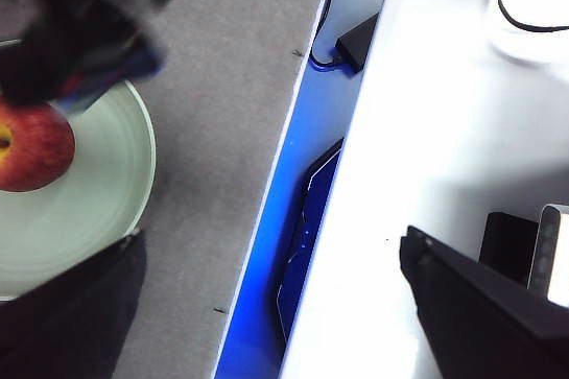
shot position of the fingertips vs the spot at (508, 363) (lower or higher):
Higher.
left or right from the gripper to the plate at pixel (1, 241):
Left.
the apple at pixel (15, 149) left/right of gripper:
Left.
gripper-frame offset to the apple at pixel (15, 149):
18.2 centimetres to the left, 4.7 centimetres down, 19.8 centimetres forward.
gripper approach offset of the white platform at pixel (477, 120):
26.3 centimetres.
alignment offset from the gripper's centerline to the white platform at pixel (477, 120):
16.8 centimetres to the right, 4.5 centimetres down.
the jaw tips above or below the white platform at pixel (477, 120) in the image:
Below.
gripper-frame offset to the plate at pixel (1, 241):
20.8 centimetres to the left, 12.2 centimetres down, 20.0 centimetres forward.
